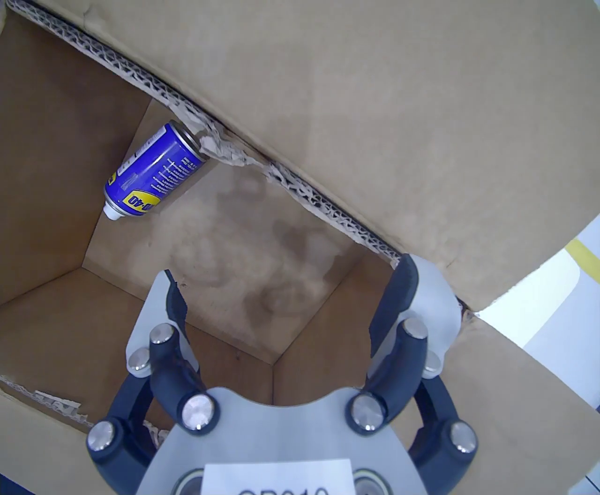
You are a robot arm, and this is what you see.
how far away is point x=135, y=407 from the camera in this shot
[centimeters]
Roughly 7.2 cm.
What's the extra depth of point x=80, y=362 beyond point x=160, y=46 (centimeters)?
Roughly 10.9 cm.
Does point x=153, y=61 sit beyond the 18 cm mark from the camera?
No.
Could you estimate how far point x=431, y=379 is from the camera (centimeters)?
Roughly 8.2 cm.
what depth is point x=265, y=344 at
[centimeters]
Roughly 33.1 cm.
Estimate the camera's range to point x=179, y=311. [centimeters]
Roughly 10.0 cm.
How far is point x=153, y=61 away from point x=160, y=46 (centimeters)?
Roughly 0.7 cm.
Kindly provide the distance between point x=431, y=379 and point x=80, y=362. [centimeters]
Roughly 28.4 cm.
